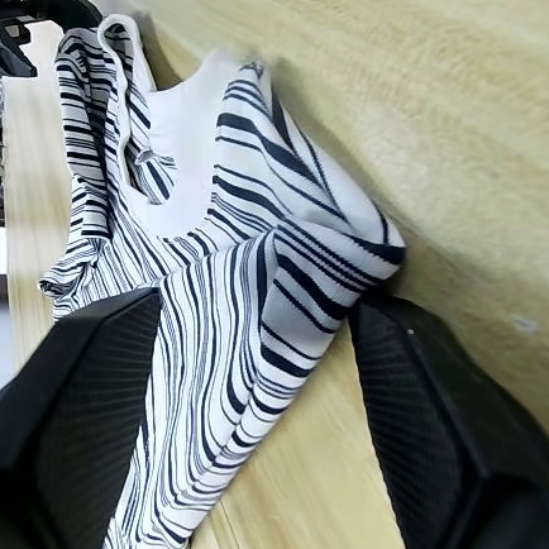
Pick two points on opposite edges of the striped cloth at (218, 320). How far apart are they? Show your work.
True span ≈ 16.6 cm
Edge pixels: (205, 514), (236, 64)
Span in the image = √((236 - 205)² + (514 - 64)²) = 451 px
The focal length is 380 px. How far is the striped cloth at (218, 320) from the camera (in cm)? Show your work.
Depth = focal length × true span / span in the image = 380 × 16.6 / 451 = 14.0 cm
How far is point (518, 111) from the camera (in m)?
0.06
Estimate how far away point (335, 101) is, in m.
0.10
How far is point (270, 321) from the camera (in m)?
0.10
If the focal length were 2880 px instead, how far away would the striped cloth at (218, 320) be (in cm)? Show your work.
Depth = focal length × true span / span in the image = 2880 × 16.6 / 451 = 106.0 cm
